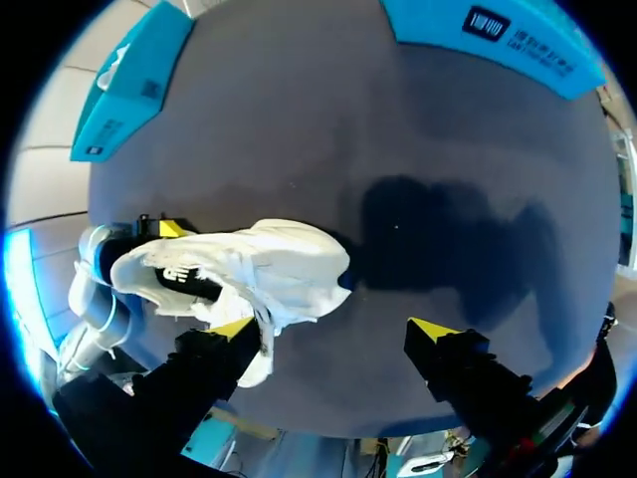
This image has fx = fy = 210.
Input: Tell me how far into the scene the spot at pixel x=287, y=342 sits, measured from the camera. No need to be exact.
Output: Approximately 25 cm.
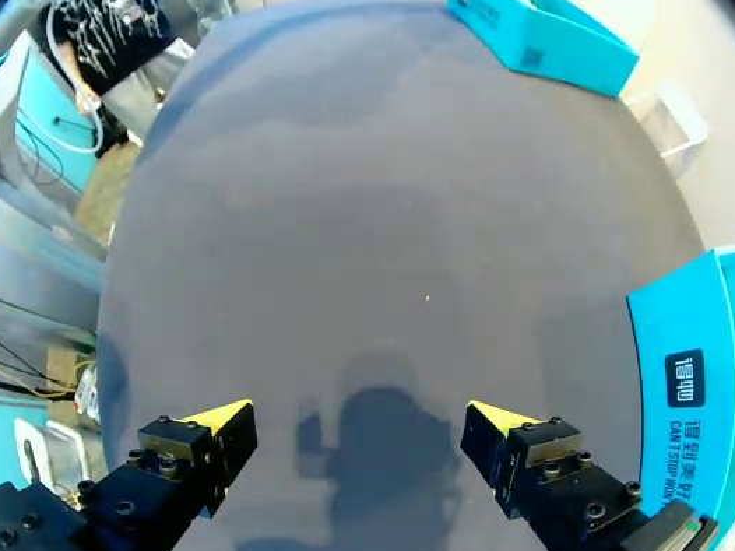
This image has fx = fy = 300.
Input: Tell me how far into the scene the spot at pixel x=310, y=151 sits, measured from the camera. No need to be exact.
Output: Approximately 32 cm.
